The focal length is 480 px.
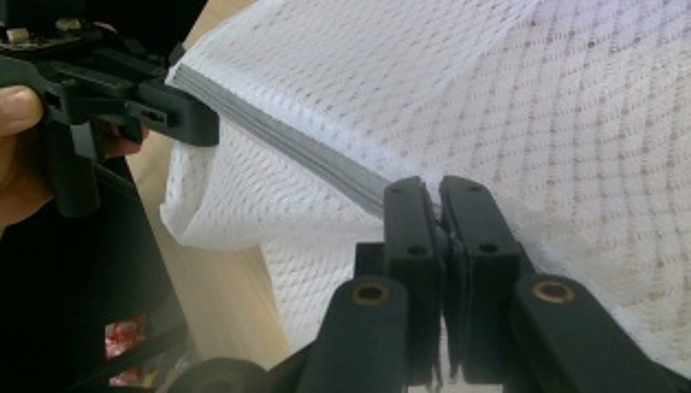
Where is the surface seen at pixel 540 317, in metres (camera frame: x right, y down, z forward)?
(0.026, 0.016, 0.061)

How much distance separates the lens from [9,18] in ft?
0.679

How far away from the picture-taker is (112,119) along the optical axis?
206 millimetres

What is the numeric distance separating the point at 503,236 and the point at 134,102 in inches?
6.76

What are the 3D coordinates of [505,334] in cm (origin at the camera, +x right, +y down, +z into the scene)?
(2.5, 2.2, 7.2)

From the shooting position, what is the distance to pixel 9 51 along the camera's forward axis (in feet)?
0.664

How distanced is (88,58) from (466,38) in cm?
16.8

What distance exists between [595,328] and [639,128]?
10.1 centimetres

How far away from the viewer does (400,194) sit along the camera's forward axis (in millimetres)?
97

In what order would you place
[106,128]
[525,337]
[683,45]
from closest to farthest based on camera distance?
[525,337]
[683,45]
[106,128]

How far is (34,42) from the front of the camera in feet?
0.690

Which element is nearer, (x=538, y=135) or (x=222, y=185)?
(x=538, y=135)

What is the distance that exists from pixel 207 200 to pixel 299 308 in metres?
0.060

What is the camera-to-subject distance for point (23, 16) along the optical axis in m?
0.212

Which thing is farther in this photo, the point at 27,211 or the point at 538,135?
the point at 27,211

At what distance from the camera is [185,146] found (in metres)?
0.208

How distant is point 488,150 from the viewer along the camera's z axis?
0.151 meters

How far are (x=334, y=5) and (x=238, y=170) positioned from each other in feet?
0.288

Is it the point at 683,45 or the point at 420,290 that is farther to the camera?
the point at 683,45

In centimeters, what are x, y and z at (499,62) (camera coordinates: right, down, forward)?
(5.6, -4.9, 16.9)

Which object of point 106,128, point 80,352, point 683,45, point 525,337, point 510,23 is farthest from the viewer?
point 80,352

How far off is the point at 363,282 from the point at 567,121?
0.110m

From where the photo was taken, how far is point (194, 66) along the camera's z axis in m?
0.203
